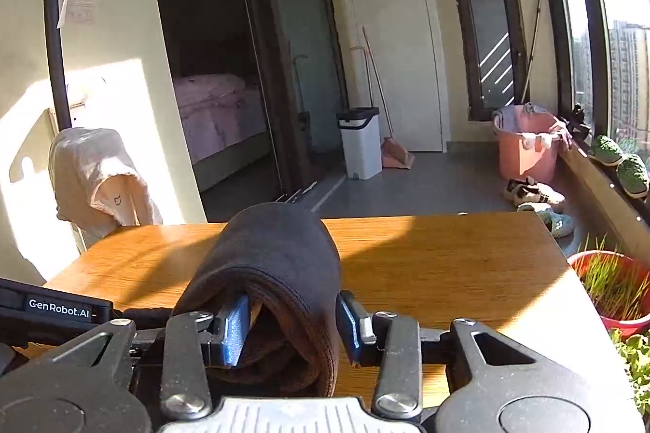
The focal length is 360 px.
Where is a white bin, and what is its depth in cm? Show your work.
Location: (358, 125)
Opposite edges: (357, 108), (361, 179)
Apparent size = sqrt((361 - 357)^2 + (179 - 108)^2) = 71 px
Actual size ≈ 41.0 cm
Distance = focal length * actual size / apparent size = 360 * 41.0 / 71 = 207.9 cm
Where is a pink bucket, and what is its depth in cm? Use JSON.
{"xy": [519, 162], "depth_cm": 153.3}
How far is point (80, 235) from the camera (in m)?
0.550
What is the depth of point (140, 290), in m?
0.352
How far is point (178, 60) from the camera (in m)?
1.658
